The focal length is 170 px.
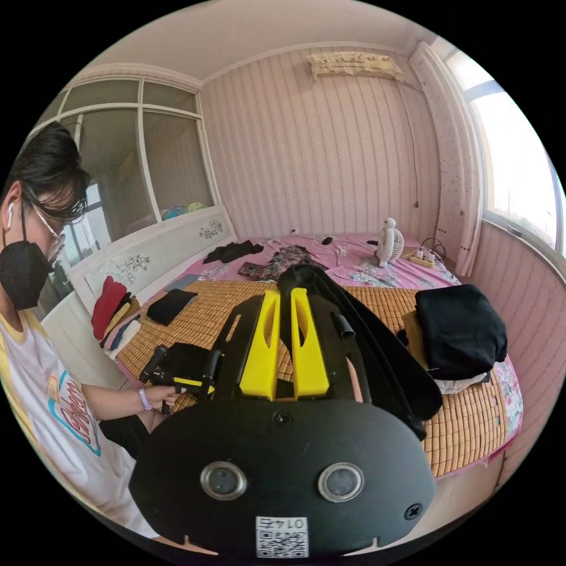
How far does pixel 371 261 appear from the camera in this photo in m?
1.084

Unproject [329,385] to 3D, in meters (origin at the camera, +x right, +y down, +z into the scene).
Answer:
(0.019, 0.039, 0.059)

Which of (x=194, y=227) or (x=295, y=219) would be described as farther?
(x=295, y=219)

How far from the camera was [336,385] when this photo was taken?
5.7cm

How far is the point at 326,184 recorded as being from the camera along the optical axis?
1581mm

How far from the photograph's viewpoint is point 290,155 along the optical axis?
4.890ft

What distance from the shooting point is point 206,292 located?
105.3 centimetres

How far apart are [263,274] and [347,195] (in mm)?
1370

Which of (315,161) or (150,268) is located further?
(315,161)

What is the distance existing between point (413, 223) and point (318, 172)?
1255 mm

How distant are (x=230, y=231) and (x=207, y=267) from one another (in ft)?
2.582

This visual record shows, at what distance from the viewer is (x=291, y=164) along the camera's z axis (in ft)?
5.064

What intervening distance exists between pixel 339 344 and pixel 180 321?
98.8 cm

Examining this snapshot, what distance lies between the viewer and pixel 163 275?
48.71 inches

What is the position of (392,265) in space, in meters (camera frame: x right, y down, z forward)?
(0.749, -0.157, 0.983)

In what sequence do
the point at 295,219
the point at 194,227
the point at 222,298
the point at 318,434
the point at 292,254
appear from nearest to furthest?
the point at 318,434
the point at 222,298
the point at 292,254
the point at 194,227
the point at 295,219

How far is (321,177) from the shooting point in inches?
61.14

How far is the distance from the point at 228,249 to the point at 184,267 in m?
0.481

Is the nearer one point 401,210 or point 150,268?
point 150,268

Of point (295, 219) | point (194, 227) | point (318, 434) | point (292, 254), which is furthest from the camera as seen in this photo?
point (295, 219)

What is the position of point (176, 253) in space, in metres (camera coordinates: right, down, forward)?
(-1.006, -0.333, 1.353)

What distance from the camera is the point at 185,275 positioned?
1362 mm

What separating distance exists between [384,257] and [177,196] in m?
2.593
